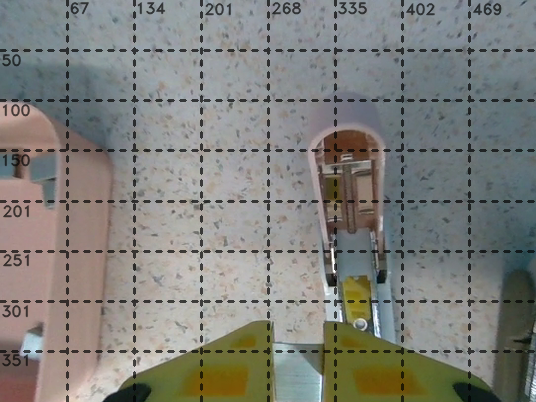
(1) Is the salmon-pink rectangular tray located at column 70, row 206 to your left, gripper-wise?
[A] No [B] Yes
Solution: B
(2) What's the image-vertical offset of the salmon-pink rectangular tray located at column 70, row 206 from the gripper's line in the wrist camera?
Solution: Up 5 millimeters.
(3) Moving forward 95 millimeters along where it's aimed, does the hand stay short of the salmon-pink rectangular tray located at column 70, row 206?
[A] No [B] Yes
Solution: A
